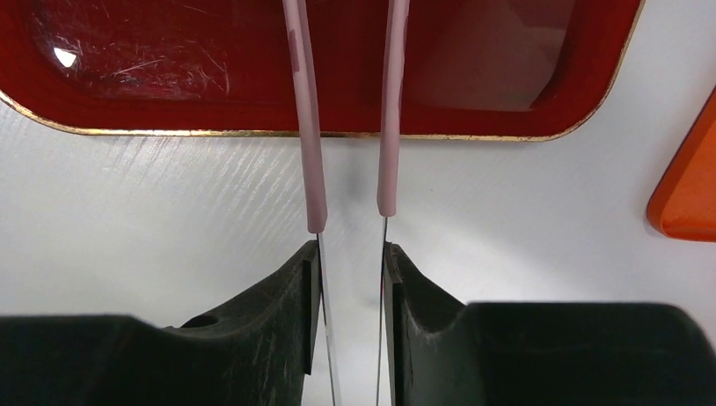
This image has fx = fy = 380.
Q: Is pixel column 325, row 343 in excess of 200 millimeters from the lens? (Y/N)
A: Y.
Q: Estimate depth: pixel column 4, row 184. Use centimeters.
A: I'd estimate 15.7 centimeters.
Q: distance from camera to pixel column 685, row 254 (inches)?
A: It's roughly 10.7 inches from the lens.
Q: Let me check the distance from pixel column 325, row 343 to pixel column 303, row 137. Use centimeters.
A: That's roughly 14.4 centimeters.
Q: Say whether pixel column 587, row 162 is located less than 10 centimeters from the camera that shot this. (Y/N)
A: N.
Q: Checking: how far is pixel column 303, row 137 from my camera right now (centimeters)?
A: The camera is 15.3 centimeters from pixel column 303, row 137.
